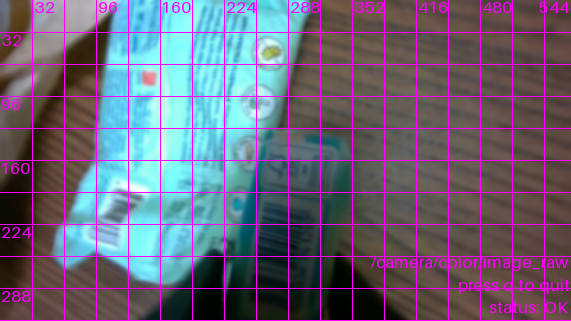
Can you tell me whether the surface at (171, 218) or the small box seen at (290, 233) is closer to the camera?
small box seen at (290, 233)
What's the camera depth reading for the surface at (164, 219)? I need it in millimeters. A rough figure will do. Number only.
110
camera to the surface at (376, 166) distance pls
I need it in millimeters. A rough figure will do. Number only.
121
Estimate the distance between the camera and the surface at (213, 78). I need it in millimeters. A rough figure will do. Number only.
104
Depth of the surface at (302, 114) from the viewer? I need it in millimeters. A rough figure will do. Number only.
127
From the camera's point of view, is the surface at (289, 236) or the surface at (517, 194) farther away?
surface at (517, 194)
